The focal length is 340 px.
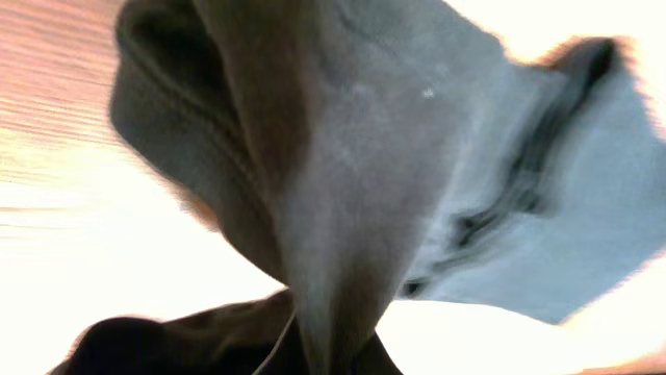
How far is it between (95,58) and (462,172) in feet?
0.561

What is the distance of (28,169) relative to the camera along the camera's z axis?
5.58 inches

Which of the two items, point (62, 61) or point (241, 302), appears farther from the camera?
point (241, 302)

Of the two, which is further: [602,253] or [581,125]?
[602,253]

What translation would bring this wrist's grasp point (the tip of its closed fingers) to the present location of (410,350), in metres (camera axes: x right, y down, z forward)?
(0.067, 0.106, 0.195)

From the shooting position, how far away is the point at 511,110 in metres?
0.167

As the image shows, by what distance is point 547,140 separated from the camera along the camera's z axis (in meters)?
0.181

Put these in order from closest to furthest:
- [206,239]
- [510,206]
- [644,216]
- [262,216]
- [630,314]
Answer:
[262,216]
[206,239]
[510,206]
[644,216]
[630,314]

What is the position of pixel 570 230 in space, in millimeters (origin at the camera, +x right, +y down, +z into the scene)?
(159, 29, 225)

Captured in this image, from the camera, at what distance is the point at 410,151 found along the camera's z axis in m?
0.163

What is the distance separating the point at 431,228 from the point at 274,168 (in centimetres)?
10.0

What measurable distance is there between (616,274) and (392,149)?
24.9 cm

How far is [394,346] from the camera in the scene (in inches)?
11.06

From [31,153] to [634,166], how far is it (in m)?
0.314

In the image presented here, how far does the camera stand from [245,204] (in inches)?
6.28

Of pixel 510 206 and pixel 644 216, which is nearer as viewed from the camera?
pixel 510 206

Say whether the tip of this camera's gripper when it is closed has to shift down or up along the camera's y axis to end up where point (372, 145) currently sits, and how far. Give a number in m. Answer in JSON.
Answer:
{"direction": "up", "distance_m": 0.053}

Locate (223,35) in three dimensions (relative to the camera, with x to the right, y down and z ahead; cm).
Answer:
(-4.1, -5.6, 12.4)

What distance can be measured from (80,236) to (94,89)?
7.9 centimetres

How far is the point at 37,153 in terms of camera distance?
13.9 centimetres

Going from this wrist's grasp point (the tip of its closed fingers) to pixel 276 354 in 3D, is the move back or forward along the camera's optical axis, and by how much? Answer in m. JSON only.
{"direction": "back", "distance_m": 0.035}

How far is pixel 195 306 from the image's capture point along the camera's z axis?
20.9 cm

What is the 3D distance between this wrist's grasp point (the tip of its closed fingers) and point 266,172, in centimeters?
7.3

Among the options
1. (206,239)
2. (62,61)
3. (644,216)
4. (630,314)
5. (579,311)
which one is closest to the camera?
(62,61)

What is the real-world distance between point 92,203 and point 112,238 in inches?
0.87

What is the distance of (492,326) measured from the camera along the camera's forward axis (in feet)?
0.948

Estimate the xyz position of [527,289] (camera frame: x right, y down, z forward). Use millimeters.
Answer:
(149, 78, 260)
